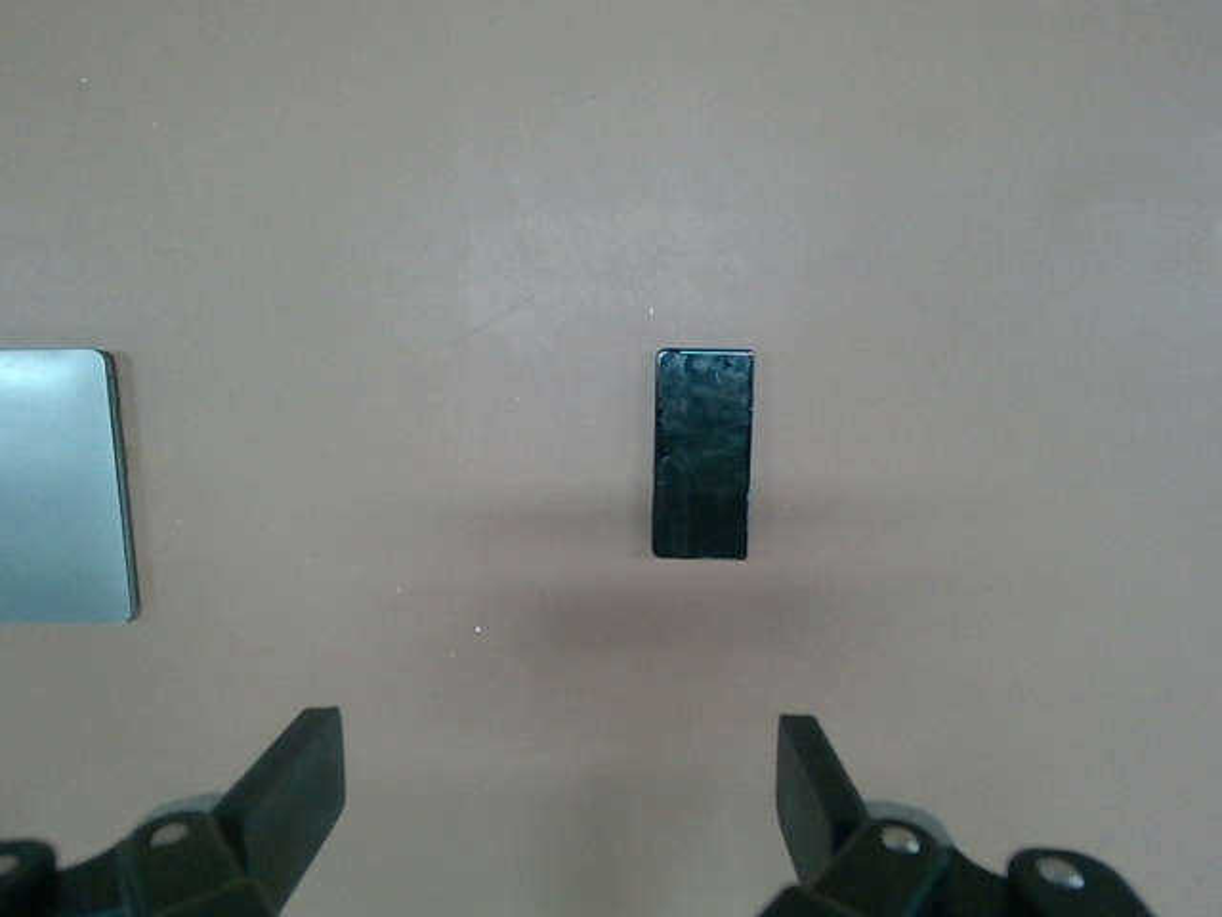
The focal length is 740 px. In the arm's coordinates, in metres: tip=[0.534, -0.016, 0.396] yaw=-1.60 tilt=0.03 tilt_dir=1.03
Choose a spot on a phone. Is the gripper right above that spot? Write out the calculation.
Phone: pixel (707, 386)
Going straight down, the gripper lands at: (609, 486)
Gap right in the picture: about 0.073 m
Gap up in the picture: about 0.075 m
Picture right, in the arm's axes = (cos(yaw), sin(yaw)) = (cos(-1.60), sin(-1.60)) = (-0.029, -1.000)
Picture up, in the arm's axes = (-sin(yaw), cos(yaw)) = (1.000, -0.029)
Move = gap right * picture right + gap up * picture up = 0.073 * (-0.029, -1.000) + 0.075 * (1.000, -0.029) = (0.073, -0.075) m
Goal = tip + move = (0.534, -0.016) + (0.073, -0.075) = (0.607, -0.091) m
Length of the move = sqrt(0.073^2 + (-0.075)^2) = 0.105 m
Lined up (within 0.02 m)? 0.105 >= 0.02, so no
